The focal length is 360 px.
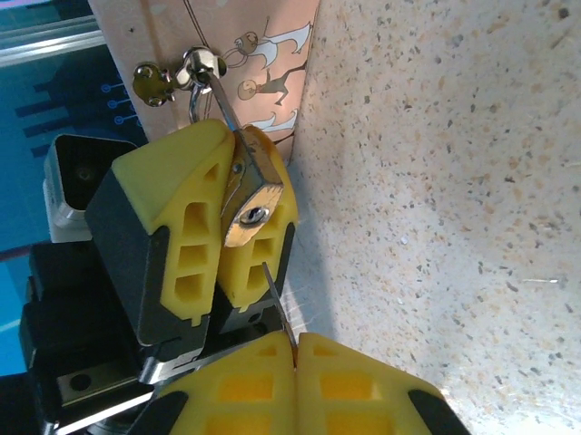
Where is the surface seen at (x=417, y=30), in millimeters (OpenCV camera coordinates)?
(38, -58, 108)

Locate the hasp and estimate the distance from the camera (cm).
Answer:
[195,68], 14.4 cm

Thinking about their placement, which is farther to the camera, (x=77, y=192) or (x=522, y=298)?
(x=77, y=192)

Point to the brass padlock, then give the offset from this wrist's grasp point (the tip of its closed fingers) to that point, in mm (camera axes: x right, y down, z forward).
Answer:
[250, 204], offset (-14, -40, 13)

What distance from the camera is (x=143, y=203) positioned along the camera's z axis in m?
0.103

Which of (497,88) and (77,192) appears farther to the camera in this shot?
(77,192)

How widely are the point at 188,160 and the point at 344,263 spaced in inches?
5.93

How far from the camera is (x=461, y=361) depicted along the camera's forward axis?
15.2 cm

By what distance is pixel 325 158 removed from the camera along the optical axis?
202 millimetres

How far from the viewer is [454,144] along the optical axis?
0.111m

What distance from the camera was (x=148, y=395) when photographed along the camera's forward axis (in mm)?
127

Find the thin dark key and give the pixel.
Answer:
[279,304]

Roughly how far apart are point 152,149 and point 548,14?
109 mm

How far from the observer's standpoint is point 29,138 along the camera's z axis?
681 mm

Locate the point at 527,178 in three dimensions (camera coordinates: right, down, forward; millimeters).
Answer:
(62, -11, 93)

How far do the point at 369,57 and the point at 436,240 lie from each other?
7.5cm

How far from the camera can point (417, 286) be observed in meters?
0.162

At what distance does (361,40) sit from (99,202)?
4.44 inches

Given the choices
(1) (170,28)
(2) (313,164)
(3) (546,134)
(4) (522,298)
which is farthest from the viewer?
(2) (313,164)

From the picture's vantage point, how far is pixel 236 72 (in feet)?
0.534
